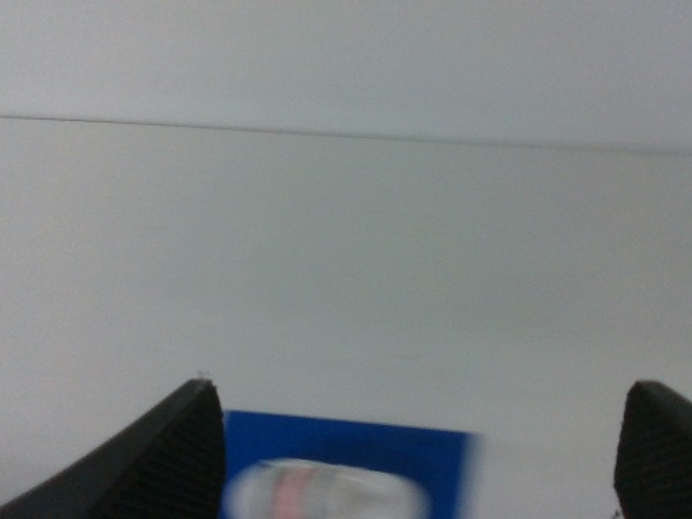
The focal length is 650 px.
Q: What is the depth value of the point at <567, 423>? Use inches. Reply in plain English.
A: By my estimate, the point at <567, 423> is 18 inches from the camera.
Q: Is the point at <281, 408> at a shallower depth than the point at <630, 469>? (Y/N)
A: N
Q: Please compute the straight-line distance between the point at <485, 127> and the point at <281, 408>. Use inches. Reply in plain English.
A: The distance of the point at <485, 127> from the point at <281, 408> is about 12 inches.
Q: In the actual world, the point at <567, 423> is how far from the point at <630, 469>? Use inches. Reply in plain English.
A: The straight-line distance between the point at <567, 423> and the point at <630, 469> is 15 inches.
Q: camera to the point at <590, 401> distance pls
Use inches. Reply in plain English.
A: The point at <590, 401> lies at roughly 18 inches from the camera.
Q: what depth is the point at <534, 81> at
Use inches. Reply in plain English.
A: The camera is separated from the point at <534, 81> by 20 inches.
